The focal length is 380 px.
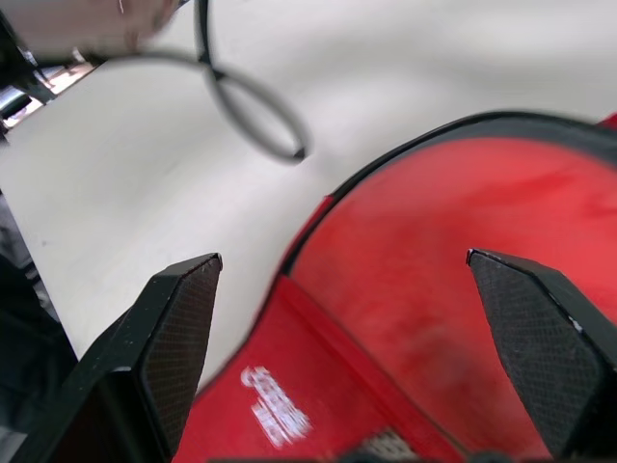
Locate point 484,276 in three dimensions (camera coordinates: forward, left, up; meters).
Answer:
(0.100, -0.047, -0.012)

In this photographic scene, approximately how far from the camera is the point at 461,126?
0.218 metres

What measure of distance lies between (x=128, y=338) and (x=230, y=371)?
124mm

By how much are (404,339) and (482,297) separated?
67 mm

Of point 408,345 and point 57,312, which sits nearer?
point 408,345

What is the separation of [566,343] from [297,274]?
138 mm

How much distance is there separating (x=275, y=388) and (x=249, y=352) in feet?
0.072

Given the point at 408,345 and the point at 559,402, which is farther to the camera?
the point at 408,345

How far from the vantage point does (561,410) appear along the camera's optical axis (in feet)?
0.223

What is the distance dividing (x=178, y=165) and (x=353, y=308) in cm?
19.7

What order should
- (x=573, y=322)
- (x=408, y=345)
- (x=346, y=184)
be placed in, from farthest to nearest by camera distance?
(x=346, y=184), (x=408, y=345), (x=573, y=322)

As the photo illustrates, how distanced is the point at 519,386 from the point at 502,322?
1.4 centimetres

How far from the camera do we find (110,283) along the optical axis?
0.258 meters

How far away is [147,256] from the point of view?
26.1cm

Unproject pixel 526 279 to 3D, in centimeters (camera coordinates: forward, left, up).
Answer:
(7.9, -4.6, -1.0)

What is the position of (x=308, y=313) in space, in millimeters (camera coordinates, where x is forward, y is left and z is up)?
(181, -1, -39)

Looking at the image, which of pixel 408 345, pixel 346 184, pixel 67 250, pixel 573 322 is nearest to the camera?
pixel 573 322

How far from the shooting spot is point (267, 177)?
0.852ft

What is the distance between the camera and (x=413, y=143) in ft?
0.736

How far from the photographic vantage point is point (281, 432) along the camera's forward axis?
0.517 ft

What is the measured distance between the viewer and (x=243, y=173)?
0.892 feet

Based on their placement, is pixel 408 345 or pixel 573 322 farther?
pixel 408 345

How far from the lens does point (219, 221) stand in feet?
0.837
